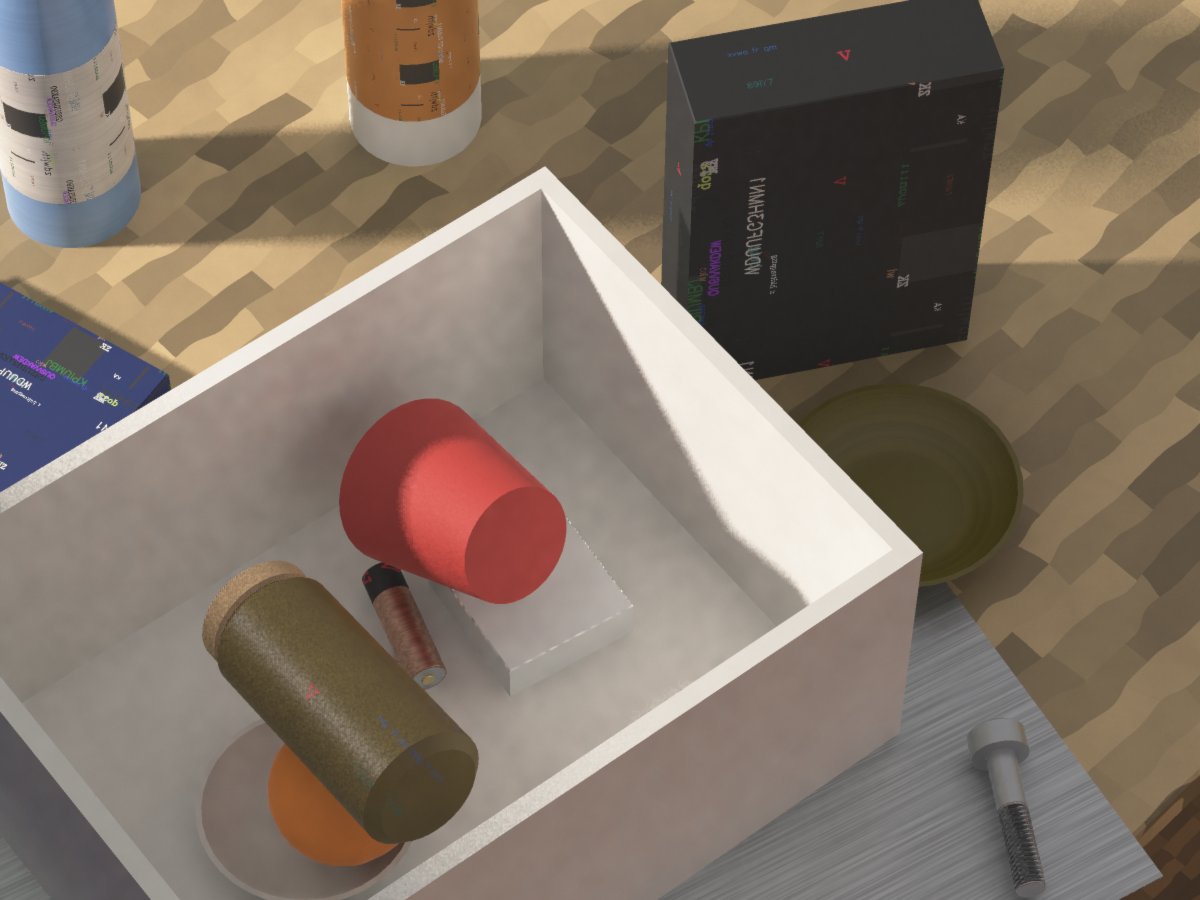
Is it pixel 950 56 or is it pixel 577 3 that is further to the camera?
pixel 577 3

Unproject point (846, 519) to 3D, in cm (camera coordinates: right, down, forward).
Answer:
(12.0, 3.4, 193.9)

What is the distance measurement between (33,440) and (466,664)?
0.872 ft

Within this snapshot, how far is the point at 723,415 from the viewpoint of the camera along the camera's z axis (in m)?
2.00

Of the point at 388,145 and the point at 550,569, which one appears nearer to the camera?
the point at 550,569

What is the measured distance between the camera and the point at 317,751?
74.16 inches

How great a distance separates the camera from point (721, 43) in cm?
201.2

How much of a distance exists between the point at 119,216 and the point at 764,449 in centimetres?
45.0

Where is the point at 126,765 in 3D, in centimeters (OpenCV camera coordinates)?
(-24.3, 16.2, 203.5)

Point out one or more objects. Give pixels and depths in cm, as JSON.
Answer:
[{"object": "jar", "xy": [340, 702], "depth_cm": 188.0}, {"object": "battery", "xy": [404, 624], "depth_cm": 205.9}]

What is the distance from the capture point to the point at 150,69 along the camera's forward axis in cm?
230.4

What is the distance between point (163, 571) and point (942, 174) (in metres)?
0.45

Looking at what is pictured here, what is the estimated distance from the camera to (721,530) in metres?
2.08

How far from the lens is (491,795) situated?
2026 mm

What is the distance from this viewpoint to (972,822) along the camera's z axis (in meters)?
2.02

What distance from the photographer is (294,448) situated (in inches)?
80.97

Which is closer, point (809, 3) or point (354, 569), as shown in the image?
point (354, 569)

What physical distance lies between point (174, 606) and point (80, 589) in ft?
0.27
